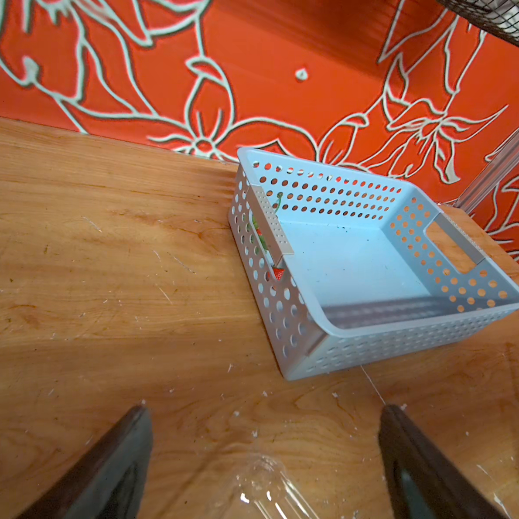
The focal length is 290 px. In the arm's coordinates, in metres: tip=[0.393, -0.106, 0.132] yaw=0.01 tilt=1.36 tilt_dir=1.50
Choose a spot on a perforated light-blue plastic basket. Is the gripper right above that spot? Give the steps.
Perforated light-blue plastic basket: pixel (380, 300)
Going straight down, the gripper lands at: (193, 506)
Error right in the image ≈ 0.188 m
Error up in the image ≈ 0.193 m
Image right, in the arm's axes = (cos(yaw), sin(yaw)) = (cos(0.01), sin(0.01)) = (1.000, 0.010)
Image up, in the arm's axes = (-sin(yaw), cos(yaw)) = (-0.010, 1.000)
Move = error right * image right + error up * image up = 0.188 * (1.000, 0.010) + 0.193 * (-0.010, 1.000) = (0.186, 0.195) m
New position = tip + move = (0.393, -0.106) + (0.186, 0.195) = (0.579, 0.089) m
Distance to move = sqrt(0.186^2 + 0.195^2) = 0.269 m
Lined up (within 0.02 m)? 0.269 >= 0.02, so no
